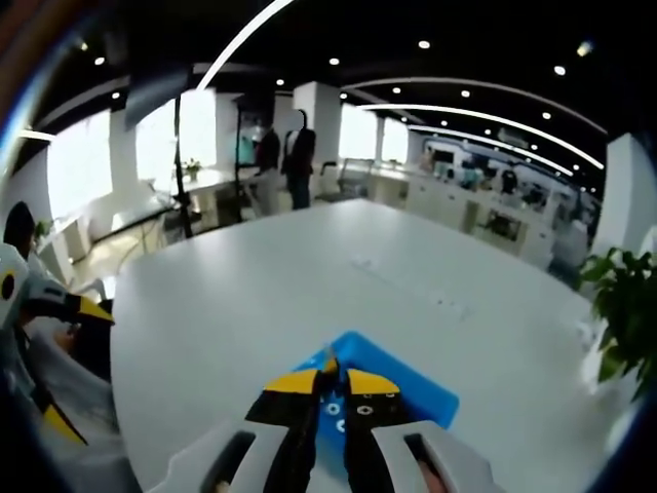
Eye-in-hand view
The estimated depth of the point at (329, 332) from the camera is 34 cm.
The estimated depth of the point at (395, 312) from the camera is 38 cm.
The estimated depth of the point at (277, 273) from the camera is 47 cm.
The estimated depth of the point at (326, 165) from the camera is 306 cm.
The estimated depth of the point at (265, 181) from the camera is 210 cm.
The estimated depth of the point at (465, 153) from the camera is 383 cm.
